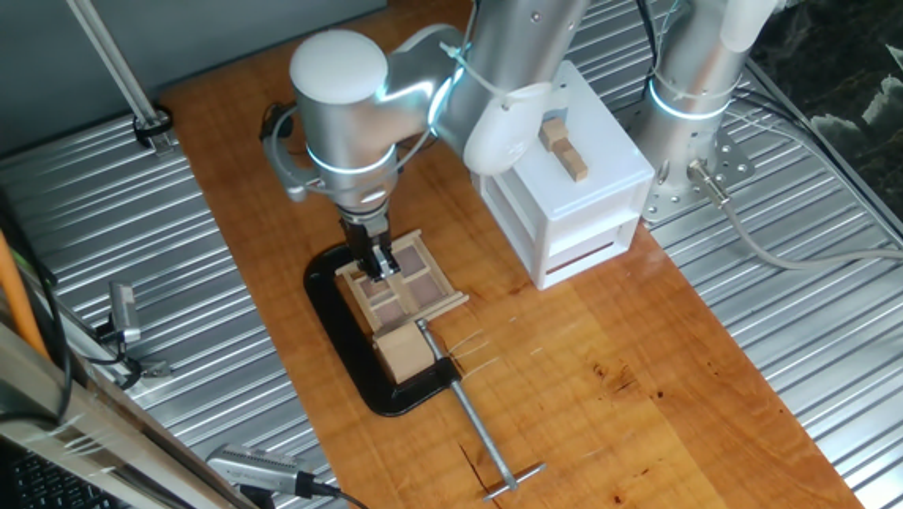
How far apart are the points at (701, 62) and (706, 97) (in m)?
0.07
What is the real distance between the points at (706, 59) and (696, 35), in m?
0.04
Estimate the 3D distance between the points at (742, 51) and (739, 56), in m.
0.007
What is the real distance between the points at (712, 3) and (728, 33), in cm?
4.9
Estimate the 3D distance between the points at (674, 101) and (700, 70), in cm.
7.3
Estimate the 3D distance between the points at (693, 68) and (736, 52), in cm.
5.9
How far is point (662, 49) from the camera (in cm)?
104.2
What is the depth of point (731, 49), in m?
0.97
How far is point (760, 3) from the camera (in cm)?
89.5
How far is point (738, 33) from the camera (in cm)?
93.5
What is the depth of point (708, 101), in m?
1.05
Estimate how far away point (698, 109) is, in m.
1.07
